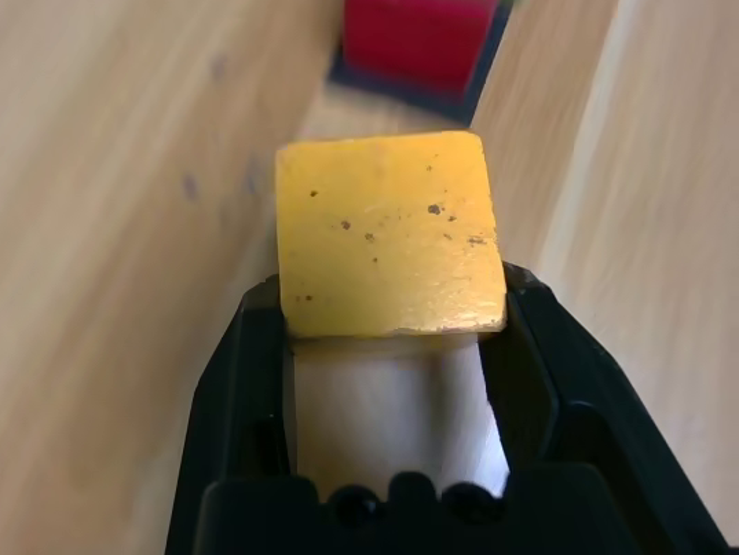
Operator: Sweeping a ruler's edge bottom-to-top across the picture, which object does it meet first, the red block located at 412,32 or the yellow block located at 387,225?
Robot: The yellow block.
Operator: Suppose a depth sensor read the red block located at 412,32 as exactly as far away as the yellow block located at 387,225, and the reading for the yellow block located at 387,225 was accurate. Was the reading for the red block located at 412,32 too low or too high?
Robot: Too low.
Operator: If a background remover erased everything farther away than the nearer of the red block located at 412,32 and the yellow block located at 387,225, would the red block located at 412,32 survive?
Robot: No.
